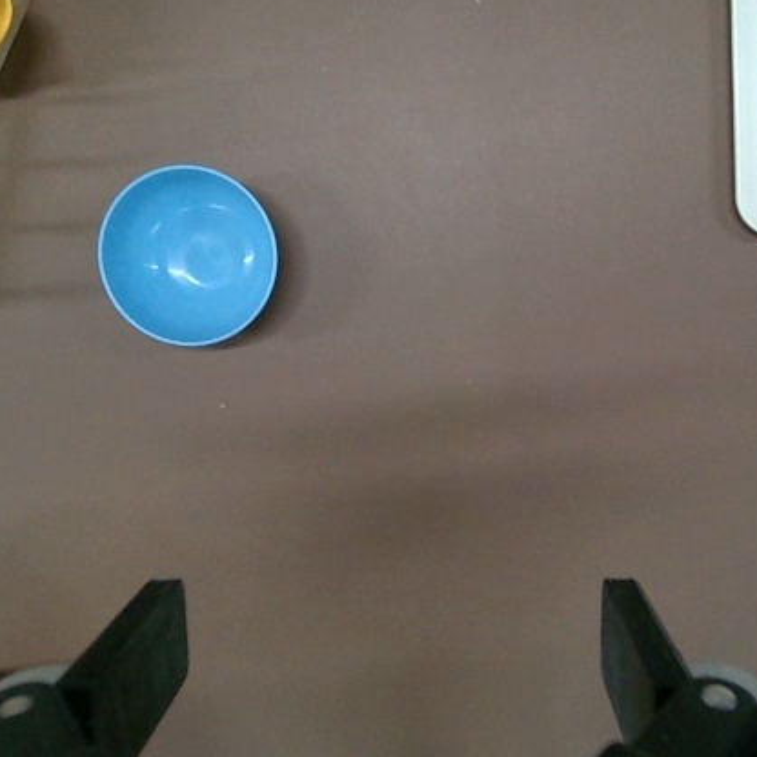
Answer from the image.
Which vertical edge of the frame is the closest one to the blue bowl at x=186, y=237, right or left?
left
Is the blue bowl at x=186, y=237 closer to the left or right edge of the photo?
left
